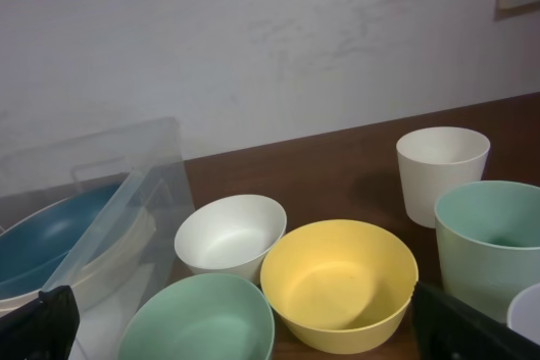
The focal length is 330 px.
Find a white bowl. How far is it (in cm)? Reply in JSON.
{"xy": [226, 238], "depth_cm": 40.2}
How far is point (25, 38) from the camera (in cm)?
56.6
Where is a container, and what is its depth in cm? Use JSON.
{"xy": [117, 263], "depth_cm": 28.2}
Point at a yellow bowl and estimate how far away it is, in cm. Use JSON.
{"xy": [339, 268], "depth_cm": 31.7}
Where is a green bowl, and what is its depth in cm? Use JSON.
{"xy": [201, 326], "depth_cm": 29.7}
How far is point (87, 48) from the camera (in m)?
0.566
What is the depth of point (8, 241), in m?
0.412
